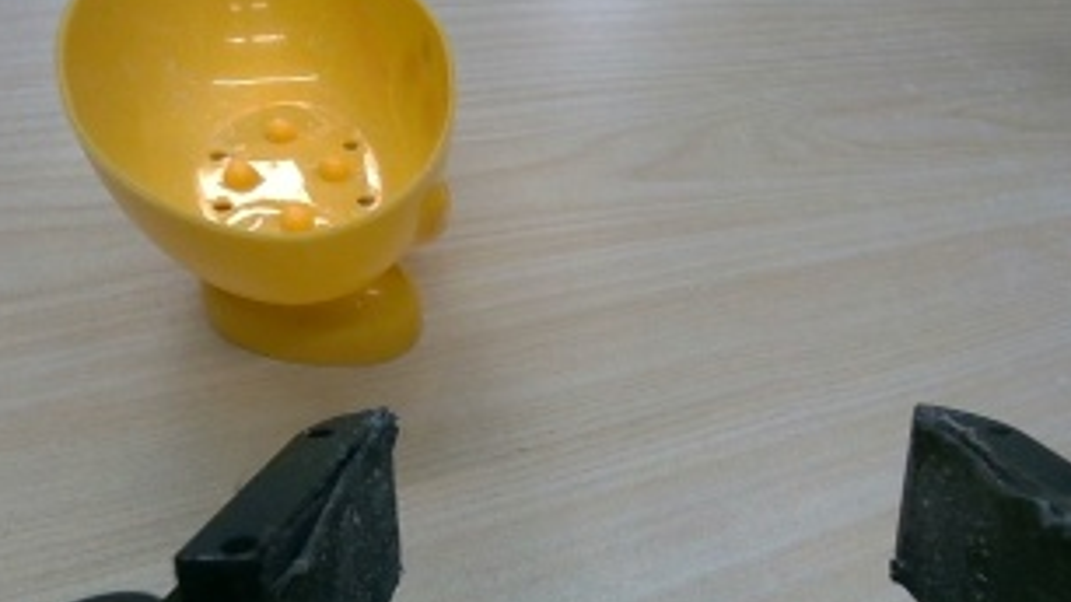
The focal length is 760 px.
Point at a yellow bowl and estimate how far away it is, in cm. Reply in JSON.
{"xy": [260, 92], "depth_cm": 19.3}
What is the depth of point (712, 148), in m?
0.269
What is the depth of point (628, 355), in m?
0.197
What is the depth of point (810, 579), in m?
0.164
